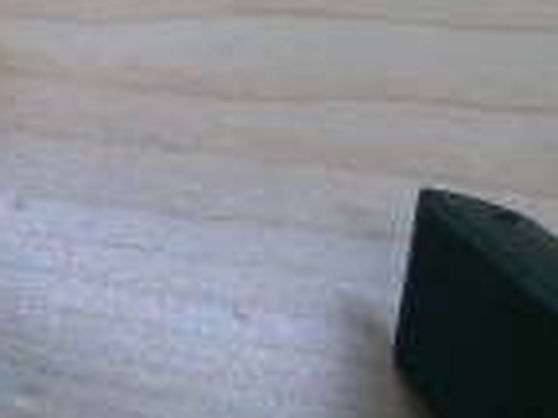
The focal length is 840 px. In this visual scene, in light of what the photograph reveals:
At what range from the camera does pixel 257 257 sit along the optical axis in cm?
11.5

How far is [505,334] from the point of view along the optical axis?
82mm

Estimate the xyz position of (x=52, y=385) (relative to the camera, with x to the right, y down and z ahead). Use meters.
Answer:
(-0.028, 0.022, 0.100)

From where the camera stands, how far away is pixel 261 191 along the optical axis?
120mm

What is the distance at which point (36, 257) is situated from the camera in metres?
0.108

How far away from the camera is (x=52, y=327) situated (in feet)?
0.339

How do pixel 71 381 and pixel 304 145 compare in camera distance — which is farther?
pixel 304 145

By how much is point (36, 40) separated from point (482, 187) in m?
0.069

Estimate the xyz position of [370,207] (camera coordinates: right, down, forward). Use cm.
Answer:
(1.2, 0.0, 12.2)

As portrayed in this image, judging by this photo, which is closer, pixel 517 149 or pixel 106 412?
pixel 106 412

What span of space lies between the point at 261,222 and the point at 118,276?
0.021 m

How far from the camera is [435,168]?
128mm

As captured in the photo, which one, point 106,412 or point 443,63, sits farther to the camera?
point 443,63

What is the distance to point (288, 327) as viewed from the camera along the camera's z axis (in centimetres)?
11.0

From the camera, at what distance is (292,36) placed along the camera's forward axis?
136mm

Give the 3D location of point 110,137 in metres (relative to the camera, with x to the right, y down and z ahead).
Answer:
(-0.024, -0.010, 0.120)

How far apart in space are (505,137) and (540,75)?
0.014 m

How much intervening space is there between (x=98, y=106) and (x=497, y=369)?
0.067 metres

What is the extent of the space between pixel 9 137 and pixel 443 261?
6.2cm

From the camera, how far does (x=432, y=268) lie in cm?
9.3
